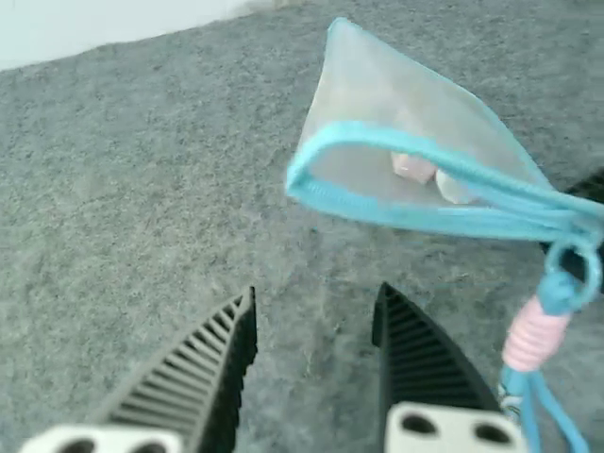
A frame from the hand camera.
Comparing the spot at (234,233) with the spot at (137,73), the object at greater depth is the spot at (137,73).
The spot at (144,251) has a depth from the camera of 26.5 cm.
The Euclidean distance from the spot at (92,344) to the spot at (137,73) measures 22.6 cm.
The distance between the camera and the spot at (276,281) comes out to 24.5 cm.
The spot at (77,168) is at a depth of 30.6 cm.
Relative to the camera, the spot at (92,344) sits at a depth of 23.7 cm.
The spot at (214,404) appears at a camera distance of 8.4 cm.
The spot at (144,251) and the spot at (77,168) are 9.4 cm apart.
